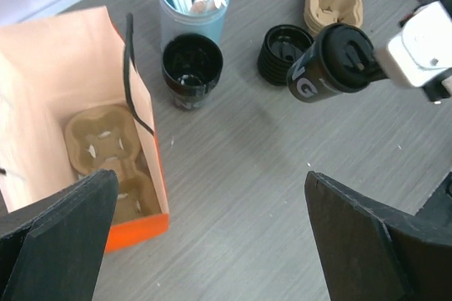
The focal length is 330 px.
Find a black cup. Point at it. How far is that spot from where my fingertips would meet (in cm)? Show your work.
Where the fingertips would meet: at (210, 177), depth ≈ 14.9 cm
Black cup: at (286, 42), depth ≈ 57.9 cm
Forward = object depth − fingertip depth = 57.9 − 14.9 = 43.0 cm
Right of the fingertips ≈ 12.5 cm
Down from the fingertips ≈ -18.5 cm
Distance = √(forward² + right² + down²) = √(43.0² + 12.5² + (-18.5)²) = 48.5 cm
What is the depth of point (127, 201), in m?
0.51
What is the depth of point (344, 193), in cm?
10.9
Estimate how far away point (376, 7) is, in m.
0.71
